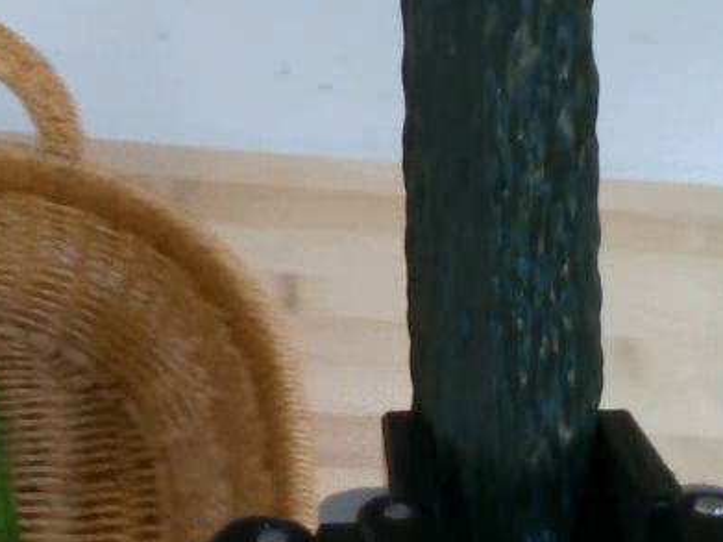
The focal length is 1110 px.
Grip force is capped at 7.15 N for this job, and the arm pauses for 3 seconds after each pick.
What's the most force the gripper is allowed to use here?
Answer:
7.15 N
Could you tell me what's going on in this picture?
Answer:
A black gripper is holding a long, dark green cucumber-like object above a pale wooden surface. A woven tan basket is partly in view on the left, with a sliver of something bright green at the photo's edge. Beyond the wood is a plain whitish area.
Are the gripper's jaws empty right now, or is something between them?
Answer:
Something is between them: a long, dark green, bumpy object that looks like a cucumber.
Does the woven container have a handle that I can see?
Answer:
Yes, at the upper left.
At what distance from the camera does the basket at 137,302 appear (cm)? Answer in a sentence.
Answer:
In camera coordinates, the basket at 137,302 has a depth of 45.7 centimetres.
